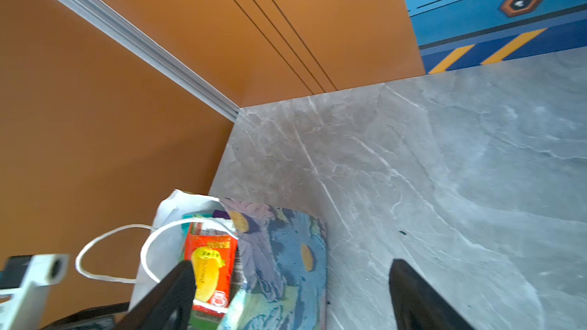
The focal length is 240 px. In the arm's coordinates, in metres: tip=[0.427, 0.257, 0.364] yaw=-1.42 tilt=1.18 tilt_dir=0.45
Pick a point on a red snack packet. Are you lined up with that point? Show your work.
Red snack packet: at (210, 271)
Going straight down, the gripper lands at: (439, 306)
Error right in the picture ~ -0.217 m
Error up in the picture ~ 0.031 m
Picture right, in the arm's axes = (cos(yaw), sin(yaw)) = (cos(-1.42), sin(-1.42)) = (0.150, -0.989)
Picture up, in the arm's axes = (-sin(yaw), cos(yaw)) = (0.989, 0.150)
Move = error right * picture right + error up * picture up = -0.217 * (0.150, -0.989) + 0.031 * (0.989, 0.150) = (-0.002, 0.219) m
Goal = tip + move = (0.427, 0.257) + (-0.002, 0.219) = (0.425, 0.476) m
Length of the move = sqrt((-0.002)**2 + 0.219**2) = 0.219 m
Lined up (within 0.02 m)? 0.219 >= 0.02, so no
